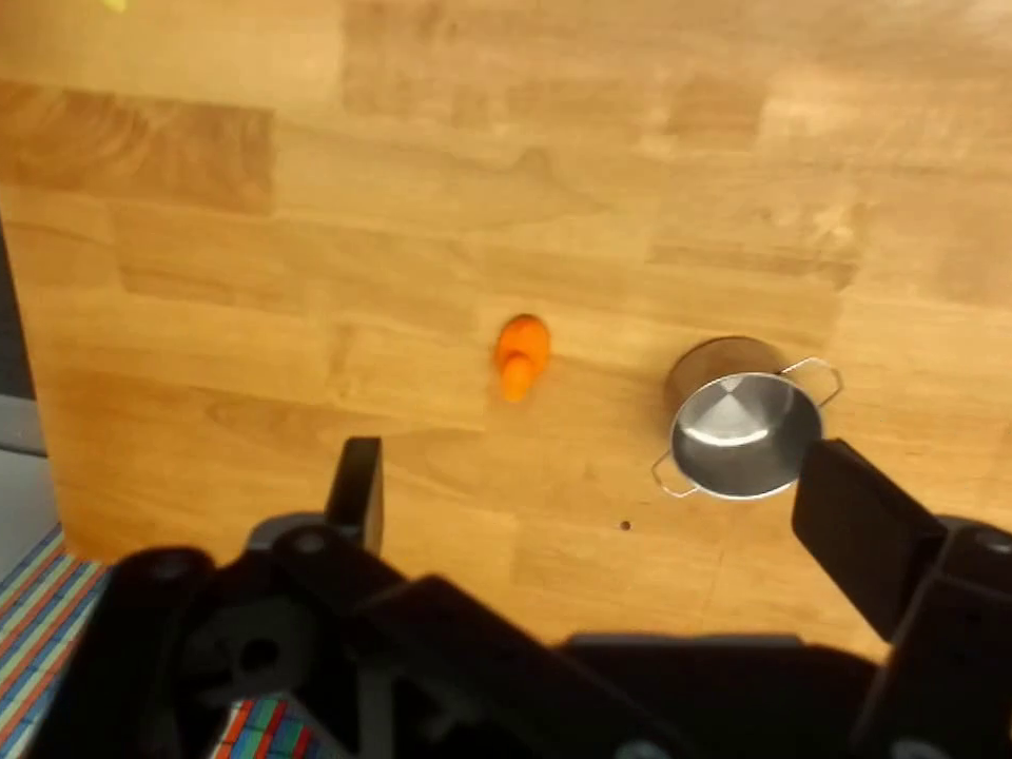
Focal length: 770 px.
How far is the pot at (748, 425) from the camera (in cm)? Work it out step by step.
Physical size ≈ 11.0 cm
Edge pixels: (735, 499), (762, 341)
Size in the image = √((762 - 735)² + (499 - 341)²) = 160 px
Distance from the camera = focal length · physical size / size in the image = 770 · 11.0 / 160 = 52.9 cm
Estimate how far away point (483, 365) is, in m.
0.59
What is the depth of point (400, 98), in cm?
51.1
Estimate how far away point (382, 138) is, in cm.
52.5
